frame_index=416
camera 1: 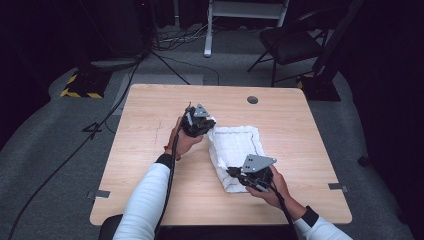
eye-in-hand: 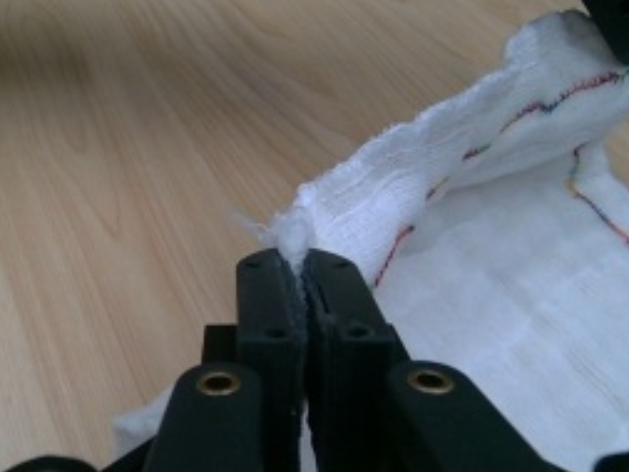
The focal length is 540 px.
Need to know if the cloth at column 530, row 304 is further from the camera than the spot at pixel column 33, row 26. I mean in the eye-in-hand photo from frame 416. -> no
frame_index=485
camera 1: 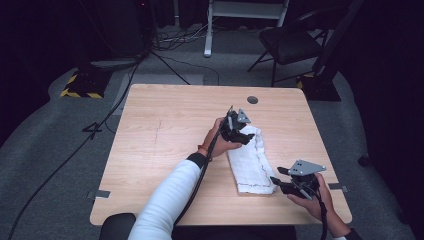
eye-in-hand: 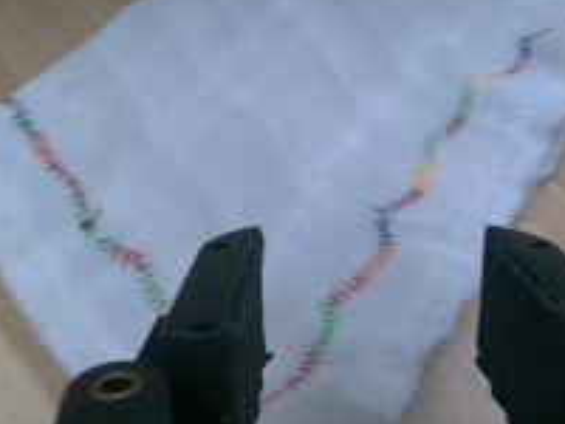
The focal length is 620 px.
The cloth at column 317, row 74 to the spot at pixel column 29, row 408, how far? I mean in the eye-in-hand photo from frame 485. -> Somewhere around 13.0 centimetres.
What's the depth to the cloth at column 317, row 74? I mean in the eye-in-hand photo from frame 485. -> That's 20.5 centimetres.
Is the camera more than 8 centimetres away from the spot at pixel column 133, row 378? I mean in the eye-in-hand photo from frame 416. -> yes
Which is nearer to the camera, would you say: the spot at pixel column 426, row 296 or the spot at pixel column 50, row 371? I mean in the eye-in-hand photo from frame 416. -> The nearer one is the spot at pixel column 50, row 371.
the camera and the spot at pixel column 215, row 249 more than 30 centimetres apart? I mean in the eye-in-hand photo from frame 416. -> no
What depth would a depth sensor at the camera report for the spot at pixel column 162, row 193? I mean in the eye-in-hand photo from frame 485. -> That's 17.9 centimetres.
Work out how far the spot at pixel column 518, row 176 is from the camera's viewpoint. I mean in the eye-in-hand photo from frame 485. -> About 18.8 centimetres.
